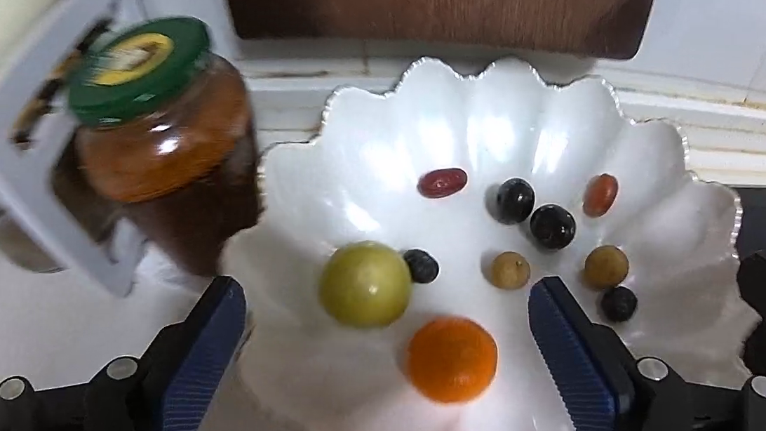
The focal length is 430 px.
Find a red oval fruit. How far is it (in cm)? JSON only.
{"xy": [442, 183], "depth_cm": 27.9}
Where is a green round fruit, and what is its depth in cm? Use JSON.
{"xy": [365, 283], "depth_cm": 20.5}
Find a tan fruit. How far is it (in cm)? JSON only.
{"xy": [606, 266], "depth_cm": 22.5}
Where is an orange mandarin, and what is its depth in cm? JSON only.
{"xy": [452, 359], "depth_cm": 18.3}
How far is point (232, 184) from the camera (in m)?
0.214
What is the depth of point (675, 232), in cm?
22.7
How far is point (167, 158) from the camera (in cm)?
18.4
